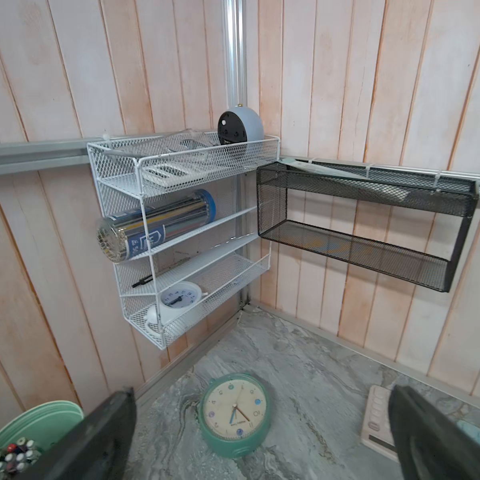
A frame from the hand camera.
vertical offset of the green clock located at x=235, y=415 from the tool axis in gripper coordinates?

34.3 centimeters down.

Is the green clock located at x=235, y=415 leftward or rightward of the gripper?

Left.

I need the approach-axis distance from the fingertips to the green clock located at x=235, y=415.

About 21.3 centimeters.

